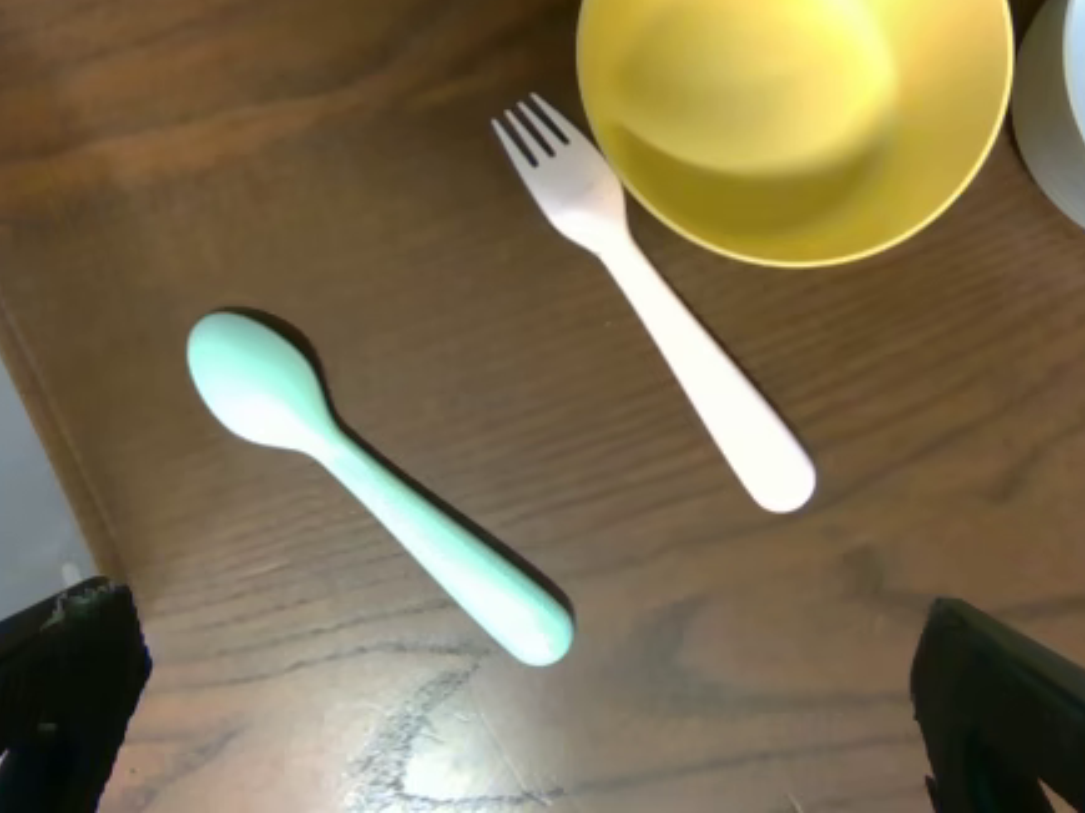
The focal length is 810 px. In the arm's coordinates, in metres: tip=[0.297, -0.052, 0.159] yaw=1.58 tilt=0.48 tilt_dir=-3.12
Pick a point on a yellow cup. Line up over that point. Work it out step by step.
Yellow cup: at (799, 36)
Spot straight below the gripper: (521, 493)
Error right in the image: about 0.089 m
Error up in the image: about 0.150 m
Image right, in the arm's axes = (cos(yaw), sin(yaw)) = (cos(1.58), sin(1.58)) = (-0.009, 1.000)
Image up, in the arm's axes = (-sin(yaw), cos(yaw)) = (-1.000, -0.009)
Move = error right * image right + error up * image up = 0.089 * (-0.009, 1.000) + 0.150 * (-1.000, -0.009) = (-0.151, 0.088) m
New position = tip + move = (0.297, -0.052) + (-0.151, 0.088) = (0.146, 0.036) m
Distance to move = sqrt((-0.151)^2 + 0.088^2) = 0.175 m
Lined up before moving (within 0.02 m)? 0.175 >= 0.02, so no
